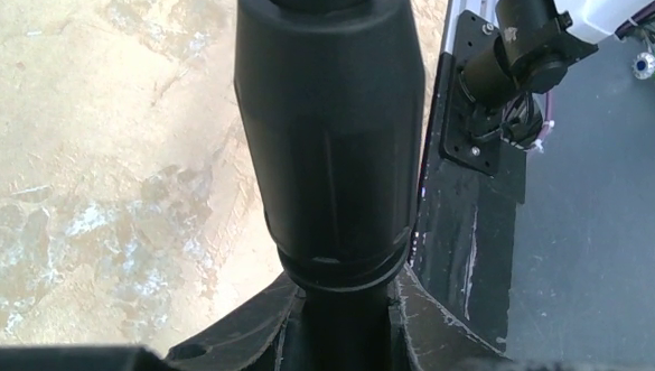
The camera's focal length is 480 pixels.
Looking at this photo, is the surface at (x=520, y=54) farther from the camera than the surface at (x=652, y=349)? Yes or no? Answer: no
Now find how far the surface at (x=434, y=83) is from the surface at (x=452, y=165). Use millimeters. Number only. Answer: 97
Between the surface at (x=328, y=274) and the surface at (x=447, y=285), which is further from where the shot was taken? Answer: surface at (x=447, y=285)
Is it more than 700 mm from the camera to the surface at (x=452, y=165)? Yes or no? Answer: no
